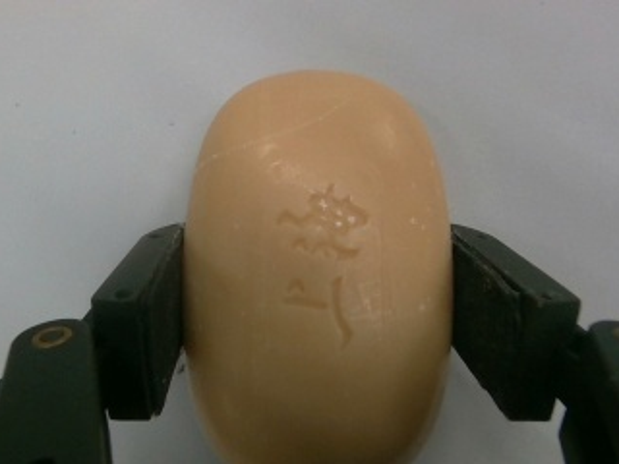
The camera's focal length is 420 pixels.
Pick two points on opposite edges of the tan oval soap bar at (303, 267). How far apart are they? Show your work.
True span ≈ 5.0 cm
Edge pixels: (186, 267), (449, 267)
Span in pixels = 449 - 186 = 263 px
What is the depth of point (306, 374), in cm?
7.0
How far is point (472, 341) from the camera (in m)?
0.08
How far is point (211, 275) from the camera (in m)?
0.08
